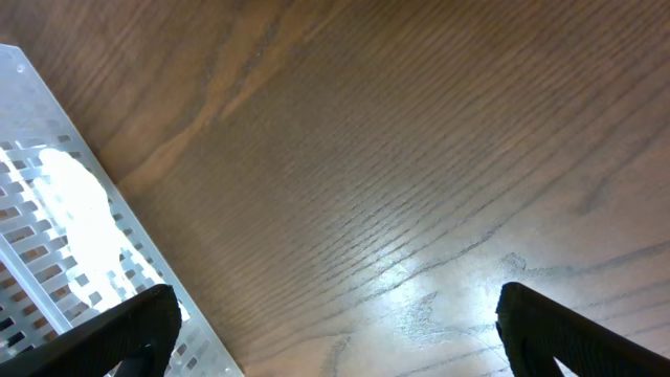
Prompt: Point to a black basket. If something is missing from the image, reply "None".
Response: None

Prompt: I want to know how far the surface at <285, 35> is from the surface at <200, 174>. I need it in cm. Tell me briefly.
Response: 11.4 centimetres or so.

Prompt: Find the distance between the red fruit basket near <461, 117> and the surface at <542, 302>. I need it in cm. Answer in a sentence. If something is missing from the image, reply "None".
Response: None

